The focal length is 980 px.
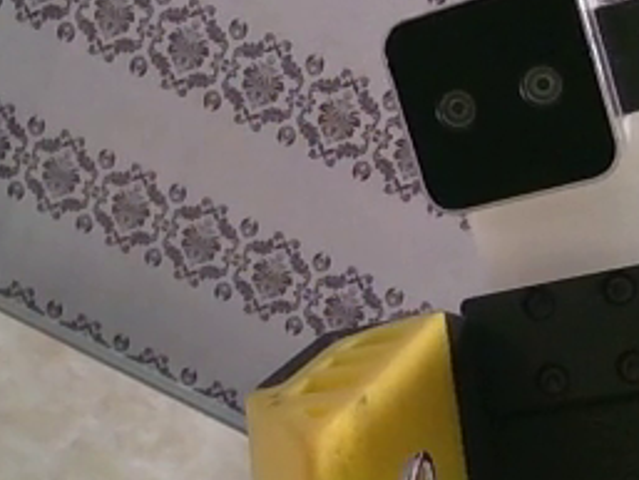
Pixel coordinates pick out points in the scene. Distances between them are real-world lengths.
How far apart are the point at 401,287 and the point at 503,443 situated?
523 mm

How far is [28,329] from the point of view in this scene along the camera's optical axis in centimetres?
68.8

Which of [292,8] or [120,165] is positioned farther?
[120,165]

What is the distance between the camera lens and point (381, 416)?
141 millimetres

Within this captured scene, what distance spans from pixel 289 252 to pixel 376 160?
0.319 feet

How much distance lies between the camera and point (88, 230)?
0.765 m

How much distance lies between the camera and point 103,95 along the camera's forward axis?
0.729m

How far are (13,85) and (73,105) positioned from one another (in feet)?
0.163

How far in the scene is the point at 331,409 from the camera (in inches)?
5.25

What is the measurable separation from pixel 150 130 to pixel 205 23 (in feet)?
0.299

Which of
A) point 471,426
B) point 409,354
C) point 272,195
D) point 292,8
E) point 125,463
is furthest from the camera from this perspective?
point 272,195

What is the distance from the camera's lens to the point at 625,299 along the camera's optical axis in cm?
18.2

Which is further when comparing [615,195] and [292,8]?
[292,8]

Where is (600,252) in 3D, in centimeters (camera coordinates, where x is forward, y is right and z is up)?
(19.7, 5.8, -0.3)

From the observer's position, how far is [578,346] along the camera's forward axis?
18.5cm

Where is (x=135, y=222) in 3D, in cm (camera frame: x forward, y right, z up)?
(75.2, -13.8, 1.4)

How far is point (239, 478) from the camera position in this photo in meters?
0.629

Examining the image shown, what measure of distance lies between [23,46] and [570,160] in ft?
2.026

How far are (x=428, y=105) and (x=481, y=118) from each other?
0.43 inches

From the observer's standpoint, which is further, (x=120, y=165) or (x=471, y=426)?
(x=120, y=165)

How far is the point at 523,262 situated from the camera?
0.665 feet

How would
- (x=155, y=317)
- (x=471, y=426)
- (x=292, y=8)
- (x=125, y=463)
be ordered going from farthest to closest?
(x=155, y=317)
(x=292, y=8)
(x=125, y=463)
(x=471, y=426)

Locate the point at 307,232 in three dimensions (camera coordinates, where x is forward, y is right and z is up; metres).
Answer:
(0.719, -0.008, 0.006)
